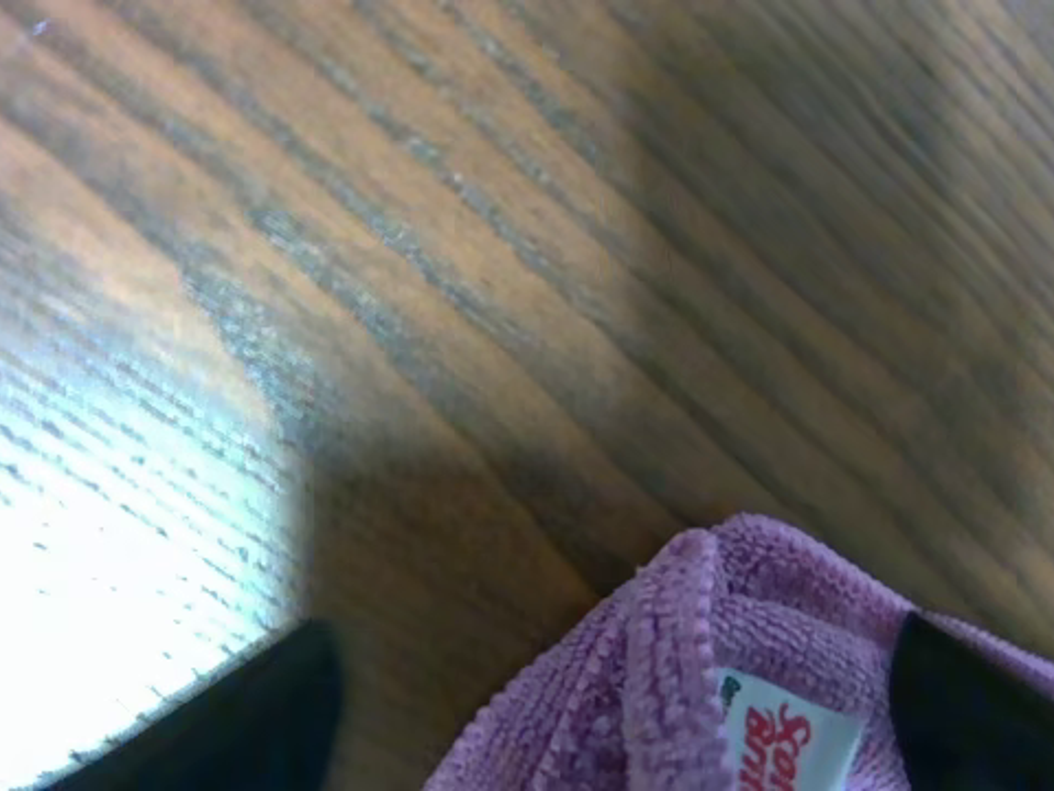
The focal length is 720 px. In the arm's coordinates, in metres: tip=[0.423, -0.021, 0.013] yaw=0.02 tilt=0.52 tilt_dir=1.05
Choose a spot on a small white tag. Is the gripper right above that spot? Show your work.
Small white tag: at (793, 739)
Where the gripper would land: (593, 649)
Error right in the picture: about 0.029 m
Error up in the picture: about -0.016 m
Picture right, in the arm's axes = (cos(yaw), sin(yaw)) = (cos(0.02), sin(0.02)) = (1.000, 0.020)
Picture up, in the arm's axes = (-sin(yaw), cos(yaw)) = (-0.020, 1.000)
Move = error right * picture right + error up * picture up = 0.029 * (1.000, 0.020) + (-0.016) * (-0.020, 1.000) = (0.029, -0.015) m
Goal = tip + move = (0.423, -0.021) + (0.029, -0.015) = (0.452, -0.036) m
Distance to move = sqrt(0.029^2 + (-0.015)^2) = 0.033 m
Lined up (within 0.02 m)? 0.033 >= 0.02, so no
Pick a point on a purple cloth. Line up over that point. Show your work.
Purple cloth: at (749, 600)
Where the gripper would land: (593, 649)
Error right in the picture: about 0.027 m
Error up in the picture: about 0.001 m
Picture right, in the arm's axes = (cos(yaw), sin(yaw)) = (cos(0.02), sin(0.02)) = (1.000, 0.020)
Picture up, in the arm's axes = (-sin(yaw), cos(yaw)) = (-0.020, 1.000)
Move = error right * picture right + error up * picture up = 0.027 * (1.000, 0.020) + 0.001 * (-0.020, 1.000) = (0.027, 0.002) m
Goal = tip + move = (0.423, -0.021) + (0.027, 0.002) = (0.450, -0.019) m
Distance to move = sqrt(0.027^2 + 0.002^2) = 0.027 m
Already lined up (within 0.02 m)? 0.027 >= 0.02, so no
